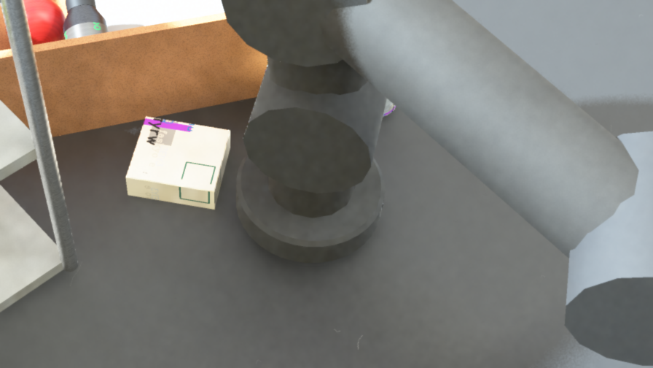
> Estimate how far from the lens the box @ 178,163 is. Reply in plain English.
About 956 mm from the camera.
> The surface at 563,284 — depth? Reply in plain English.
About 948 mm from the camera.
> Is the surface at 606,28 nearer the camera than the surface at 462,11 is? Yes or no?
No.
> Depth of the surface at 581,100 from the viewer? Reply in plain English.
About 1089 mm from the camera.
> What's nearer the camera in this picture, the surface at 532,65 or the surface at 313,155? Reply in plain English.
The surface at 313,155 is nearer the lens.
